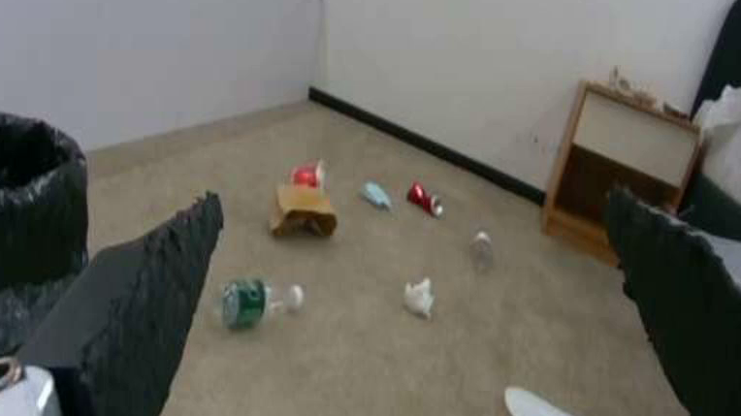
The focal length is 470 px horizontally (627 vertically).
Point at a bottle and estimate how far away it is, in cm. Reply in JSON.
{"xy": [248, 301], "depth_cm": 84.0}
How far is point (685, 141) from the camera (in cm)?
158.6
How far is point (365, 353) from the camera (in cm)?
91.7
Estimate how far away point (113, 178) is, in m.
1.153
